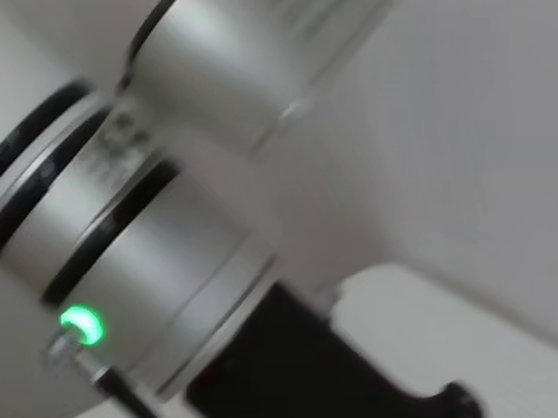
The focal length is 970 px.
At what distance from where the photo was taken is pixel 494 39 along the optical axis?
55.8cm

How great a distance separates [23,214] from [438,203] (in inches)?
18.04

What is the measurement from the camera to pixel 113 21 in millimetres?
1069

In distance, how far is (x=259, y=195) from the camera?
0.973m

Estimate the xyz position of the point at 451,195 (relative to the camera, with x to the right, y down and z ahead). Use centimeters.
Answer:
(12.0, -1.0, 67.7)

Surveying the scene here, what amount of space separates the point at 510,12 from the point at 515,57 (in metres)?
0.027

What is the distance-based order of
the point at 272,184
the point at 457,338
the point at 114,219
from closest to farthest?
the point at 114,219 < the point at 457,338 < the point at 272,184

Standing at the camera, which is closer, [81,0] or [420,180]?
[420,180]

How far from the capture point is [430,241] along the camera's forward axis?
2.409 ft

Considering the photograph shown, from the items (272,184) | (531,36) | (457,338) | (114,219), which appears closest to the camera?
(114,219)

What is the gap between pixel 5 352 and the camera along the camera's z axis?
3.731 ft

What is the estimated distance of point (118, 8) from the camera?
1.036 m

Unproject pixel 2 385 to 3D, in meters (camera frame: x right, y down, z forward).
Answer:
(-0.325, 0.207, 1.161)

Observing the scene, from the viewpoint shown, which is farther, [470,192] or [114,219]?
[470,192]

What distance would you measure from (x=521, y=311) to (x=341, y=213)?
0.213 meters

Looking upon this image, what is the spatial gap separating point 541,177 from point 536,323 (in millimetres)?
126

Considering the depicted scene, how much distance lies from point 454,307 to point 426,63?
0.610ft

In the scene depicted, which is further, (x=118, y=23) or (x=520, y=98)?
(x=118, y=23)

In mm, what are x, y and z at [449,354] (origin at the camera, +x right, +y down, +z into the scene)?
(116, 99, 662)

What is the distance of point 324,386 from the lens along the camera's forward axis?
11.87 inches

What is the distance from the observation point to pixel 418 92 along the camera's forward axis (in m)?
0.652

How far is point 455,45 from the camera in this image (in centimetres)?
59.3

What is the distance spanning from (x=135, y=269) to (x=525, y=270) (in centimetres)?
41.8
